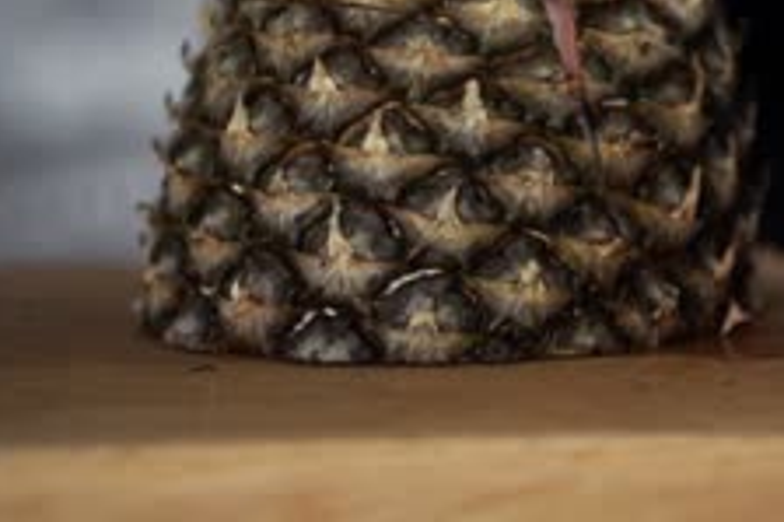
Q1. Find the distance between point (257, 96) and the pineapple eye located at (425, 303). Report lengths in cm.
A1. 6.3cm

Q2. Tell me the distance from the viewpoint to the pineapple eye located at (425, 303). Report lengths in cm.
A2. 63.2cm

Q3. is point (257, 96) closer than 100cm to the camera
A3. yes

